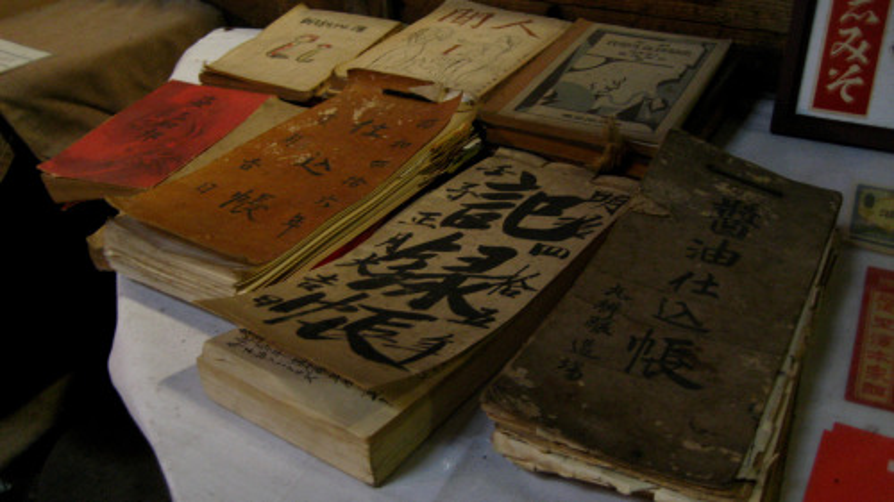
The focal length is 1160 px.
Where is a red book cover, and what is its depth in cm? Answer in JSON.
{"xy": [154, 134], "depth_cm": 77.6}
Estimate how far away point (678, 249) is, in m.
0.596
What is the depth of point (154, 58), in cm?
102.0
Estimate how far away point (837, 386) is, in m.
0.575
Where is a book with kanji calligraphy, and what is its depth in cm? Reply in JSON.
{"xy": [410, 311], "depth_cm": 58.2}
